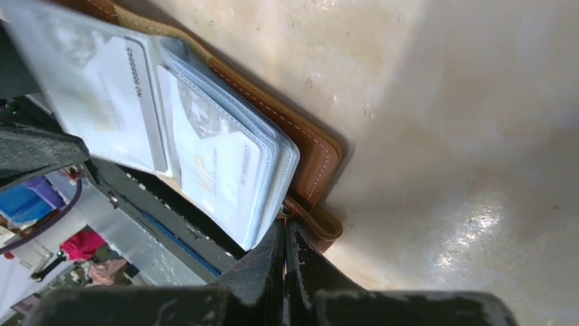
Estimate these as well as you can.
Query: Sideways, where's the wallet compared to the fingertips?
Result: Right by 1.2 cm
